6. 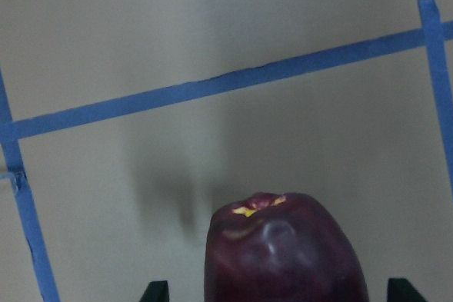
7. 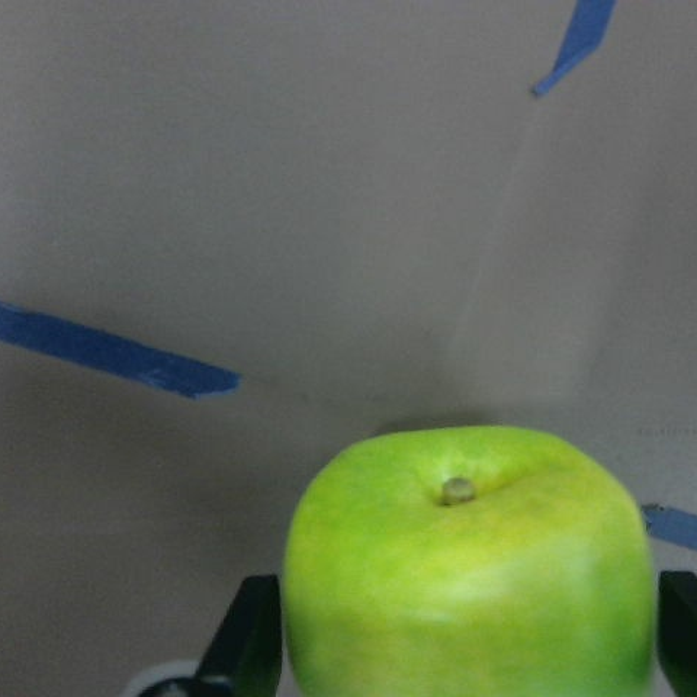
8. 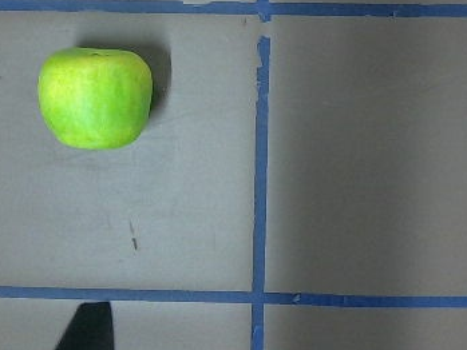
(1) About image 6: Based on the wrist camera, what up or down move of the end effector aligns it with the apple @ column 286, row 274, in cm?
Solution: You need 0.9cm up.
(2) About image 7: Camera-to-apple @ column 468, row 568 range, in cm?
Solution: Approximately 12.6cm.
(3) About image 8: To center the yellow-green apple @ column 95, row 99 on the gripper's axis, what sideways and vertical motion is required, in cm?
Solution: 12.0cm to the left and 2.1cm up should do it.
